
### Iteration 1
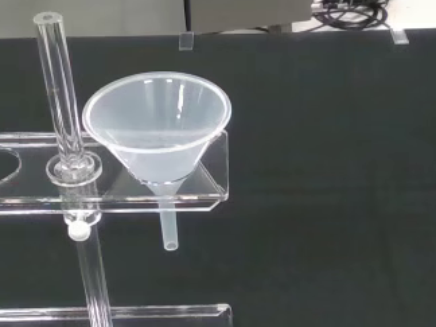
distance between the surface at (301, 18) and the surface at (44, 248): 1292 millimeters

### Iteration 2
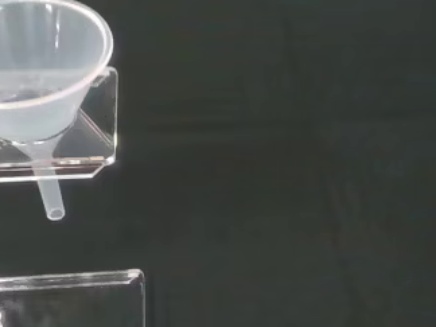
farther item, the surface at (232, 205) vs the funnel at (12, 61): The surface at (232, 205)

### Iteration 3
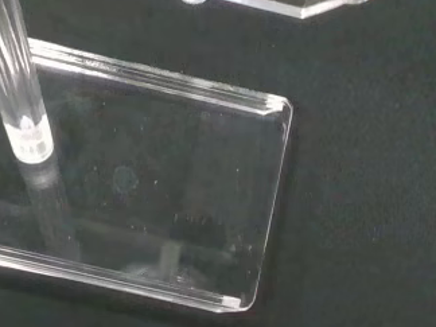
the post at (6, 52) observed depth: 264 millimeters

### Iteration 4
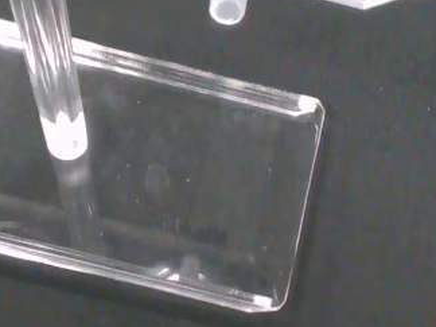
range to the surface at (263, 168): 342 millimeters
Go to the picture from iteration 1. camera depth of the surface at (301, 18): 1915 millimeters
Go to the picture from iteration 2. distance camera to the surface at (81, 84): 366 millimeters
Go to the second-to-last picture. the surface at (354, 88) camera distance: 364 millimeters
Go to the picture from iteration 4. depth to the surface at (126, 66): 358 millimeters
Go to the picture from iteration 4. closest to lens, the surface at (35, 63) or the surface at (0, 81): The surface at (35, 63)
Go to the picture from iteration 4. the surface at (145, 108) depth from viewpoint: 350 millimeters
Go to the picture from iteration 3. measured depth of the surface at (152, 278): 318 millimeters
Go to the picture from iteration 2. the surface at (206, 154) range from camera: 670 millimeters
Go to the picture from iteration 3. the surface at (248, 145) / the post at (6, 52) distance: 118 millimeters
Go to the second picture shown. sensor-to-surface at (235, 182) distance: 644 millimeters
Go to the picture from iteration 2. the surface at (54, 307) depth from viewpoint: 552 millimeters
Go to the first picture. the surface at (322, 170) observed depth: 829 millimeters
